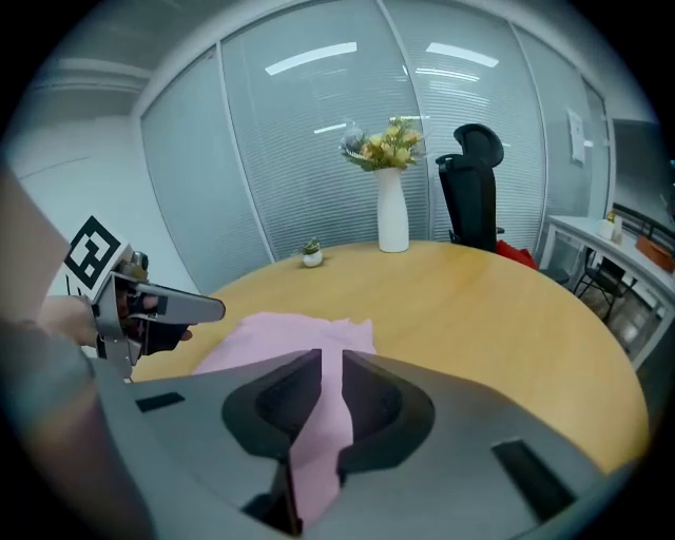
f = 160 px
Find the depth of pixel (438, 145). I need it in m.
About 0.633 m from the camera.

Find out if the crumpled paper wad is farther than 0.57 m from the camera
This photo doesn't show any crumpled paper wad.

